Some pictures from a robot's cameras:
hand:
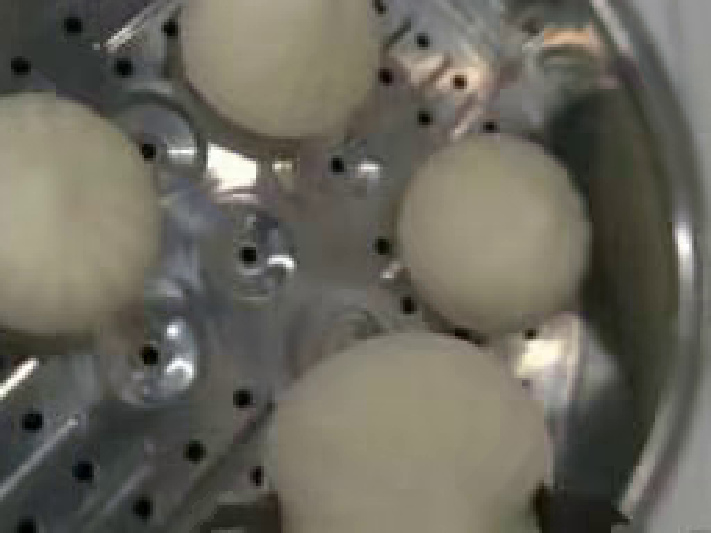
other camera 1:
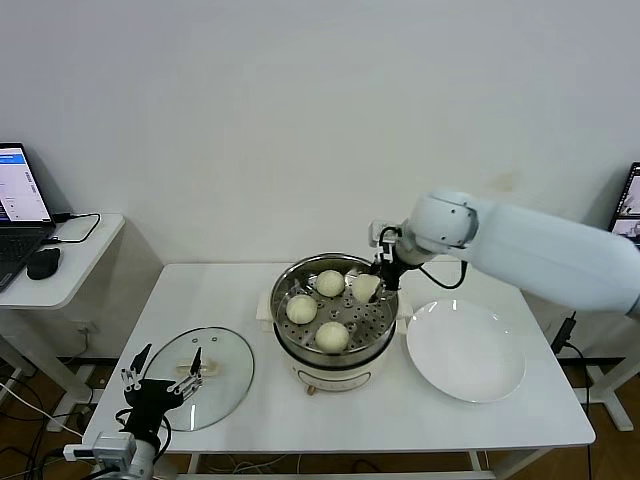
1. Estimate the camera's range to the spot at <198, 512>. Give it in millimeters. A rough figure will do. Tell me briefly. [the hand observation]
Maybe 309 mm.
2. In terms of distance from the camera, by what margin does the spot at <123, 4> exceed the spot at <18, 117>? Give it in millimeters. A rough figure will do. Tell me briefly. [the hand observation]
By about 64 mm.
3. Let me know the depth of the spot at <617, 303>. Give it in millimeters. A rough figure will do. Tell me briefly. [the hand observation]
I'd estimate 344 mm.
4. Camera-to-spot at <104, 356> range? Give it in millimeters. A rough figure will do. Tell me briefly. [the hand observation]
The depth is 311 mm.
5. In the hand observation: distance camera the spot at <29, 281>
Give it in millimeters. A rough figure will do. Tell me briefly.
Approximately 275 mm.
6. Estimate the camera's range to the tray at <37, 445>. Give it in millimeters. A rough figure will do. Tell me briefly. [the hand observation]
Maybe 296 mm.
